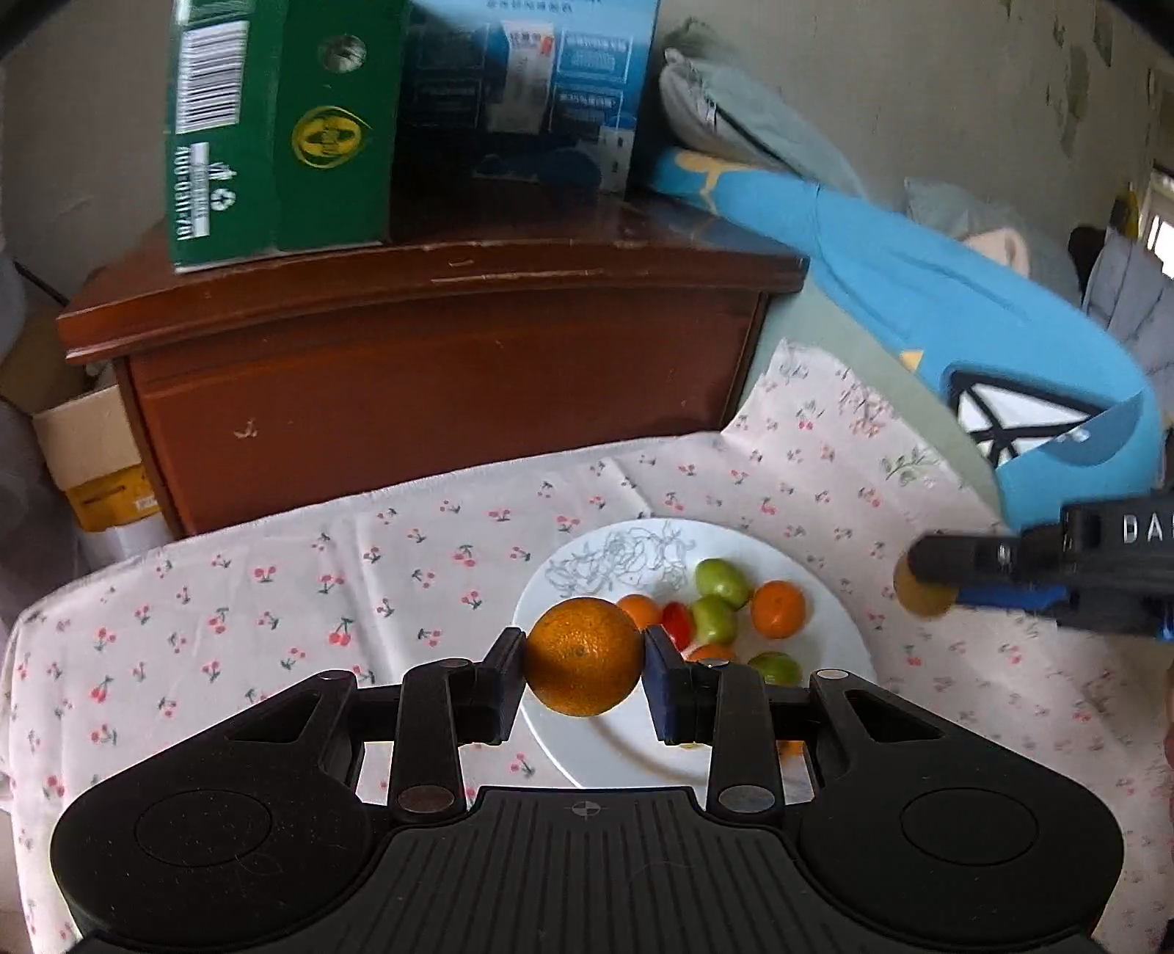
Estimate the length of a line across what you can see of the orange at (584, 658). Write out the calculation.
Real size ≈ 3.1 cm
Endpoints: (584, 597), (584, 717)
Size in pixels = 717 − 597 = 120 px
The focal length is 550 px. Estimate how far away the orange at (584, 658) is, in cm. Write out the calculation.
Depth = focal length × real size ÷ size in pixels = 550 × 3.1 ÷ 120 = 14.2 cm
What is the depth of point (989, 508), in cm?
28.2
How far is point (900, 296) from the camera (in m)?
0.31
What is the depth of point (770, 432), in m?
0.43
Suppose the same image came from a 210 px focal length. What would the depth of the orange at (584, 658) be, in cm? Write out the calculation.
Depth = focal length × real size ÷ size in pixels = 210 × 3.1 ÷ 120 = 5.4 cm
